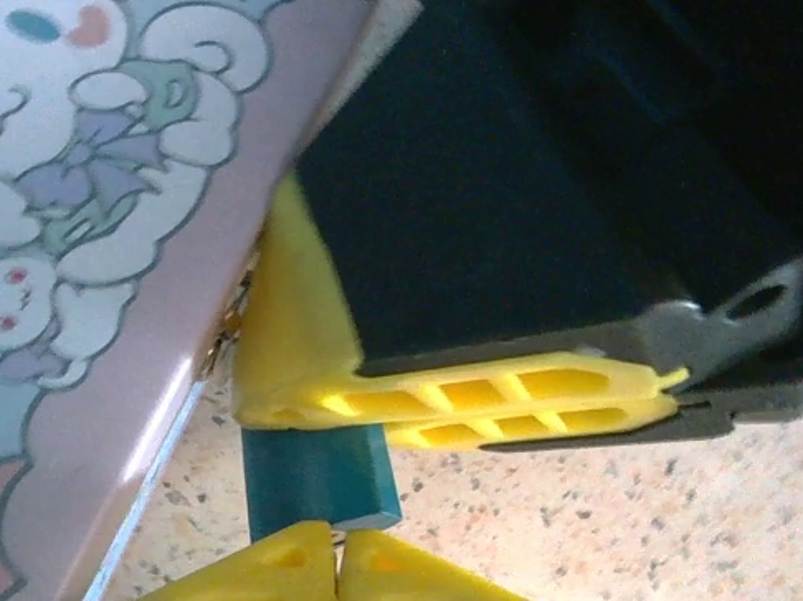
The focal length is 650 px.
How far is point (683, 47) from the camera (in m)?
0.071
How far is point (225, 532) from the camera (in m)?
0.148
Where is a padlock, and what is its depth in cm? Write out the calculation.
Location: (311, 487)
Edges: (246, 484), (392, 470)
Size in pixels = √((392 − 246)² + (484 − 470)²) = 147 px
Actual size ≈ 2.4 cm
Distance from the camera = focal length × actual size / size in pixels = 650 × 2.4 / 147 = 10.6 cm
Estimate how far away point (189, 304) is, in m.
0.088
